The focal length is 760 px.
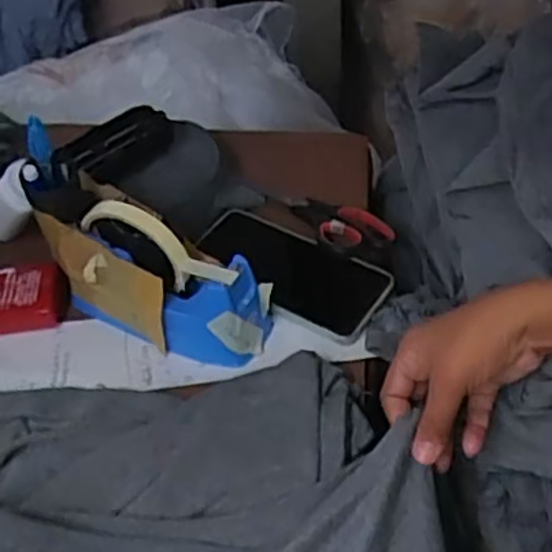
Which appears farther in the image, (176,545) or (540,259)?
(540,259)

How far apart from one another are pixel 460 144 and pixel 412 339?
26.5 centimetres

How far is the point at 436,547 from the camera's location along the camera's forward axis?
446 millimetres

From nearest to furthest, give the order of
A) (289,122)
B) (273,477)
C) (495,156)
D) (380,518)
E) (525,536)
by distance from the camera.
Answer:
(380,518), (273,477), (525,536), (495,156), (289,122)

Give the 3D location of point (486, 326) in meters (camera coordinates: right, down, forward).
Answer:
(0.125, 0.030, 0.448)

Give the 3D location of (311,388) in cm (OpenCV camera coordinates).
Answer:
(2.4, 7.7, 52.0)

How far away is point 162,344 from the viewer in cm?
57.8

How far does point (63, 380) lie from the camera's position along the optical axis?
1.866 ft

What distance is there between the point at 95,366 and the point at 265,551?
203 mm

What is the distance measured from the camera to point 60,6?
70.63 inches

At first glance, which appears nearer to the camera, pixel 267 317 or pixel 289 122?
pixel 267 317

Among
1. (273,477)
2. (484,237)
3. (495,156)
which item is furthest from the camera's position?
(495,156)

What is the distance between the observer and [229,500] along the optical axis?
1.561ft

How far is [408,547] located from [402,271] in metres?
0.31

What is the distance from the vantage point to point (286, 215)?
2.214 feet

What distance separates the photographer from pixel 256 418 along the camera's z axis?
507 mm

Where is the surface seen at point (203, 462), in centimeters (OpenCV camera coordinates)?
(-4.7, 12.0, 48.9)

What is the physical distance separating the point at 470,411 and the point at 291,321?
0.517ft

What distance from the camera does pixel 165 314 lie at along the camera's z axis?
0.56 metres

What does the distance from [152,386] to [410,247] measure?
0.28 meters

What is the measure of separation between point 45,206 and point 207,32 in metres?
0.51

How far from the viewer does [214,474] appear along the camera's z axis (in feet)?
1.59
